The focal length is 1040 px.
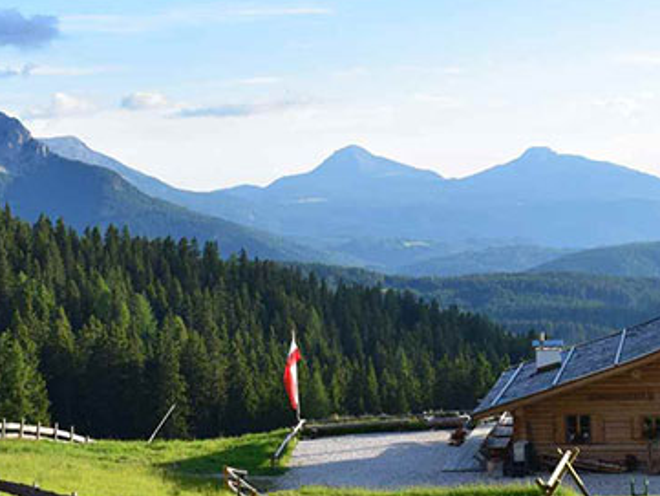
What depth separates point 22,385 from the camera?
77745 mm

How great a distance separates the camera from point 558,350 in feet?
158

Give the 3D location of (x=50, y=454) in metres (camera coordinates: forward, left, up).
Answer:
(43.74, 11.53, -8.56)

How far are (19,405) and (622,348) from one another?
159 ft

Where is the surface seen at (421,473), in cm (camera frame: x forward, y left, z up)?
(4285, -380, -936)

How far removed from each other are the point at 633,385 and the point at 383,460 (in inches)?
454

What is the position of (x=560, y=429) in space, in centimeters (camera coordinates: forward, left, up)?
(4272, -962, -757)

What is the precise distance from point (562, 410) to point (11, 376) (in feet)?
157

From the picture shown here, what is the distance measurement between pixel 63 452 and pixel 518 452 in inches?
768

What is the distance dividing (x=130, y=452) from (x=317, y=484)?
11188 millimetres

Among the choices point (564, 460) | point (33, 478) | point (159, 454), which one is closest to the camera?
point (564, 460)

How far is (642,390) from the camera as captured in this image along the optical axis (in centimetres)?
4233

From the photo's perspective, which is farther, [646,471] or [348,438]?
[348,438]

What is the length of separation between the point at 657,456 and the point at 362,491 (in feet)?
42.3

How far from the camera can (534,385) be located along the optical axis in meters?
44.0

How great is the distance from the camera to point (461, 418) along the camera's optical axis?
5420 centimetres

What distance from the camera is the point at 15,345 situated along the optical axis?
7941cm

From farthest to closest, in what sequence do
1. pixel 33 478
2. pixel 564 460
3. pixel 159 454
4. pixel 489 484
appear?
pixel 159 454 > pixel 489 484 > pixel 33 478 > pixel 564 460

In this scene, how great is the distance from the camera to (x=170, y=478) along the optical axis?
1531 inches

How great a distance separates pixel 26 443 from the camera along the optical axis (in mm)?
46600

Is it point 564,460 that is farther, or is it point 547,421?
point 547,421

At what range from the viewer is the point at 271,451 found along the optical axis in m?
49.3

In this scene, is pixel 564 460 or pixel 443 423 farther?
pixel 443 423
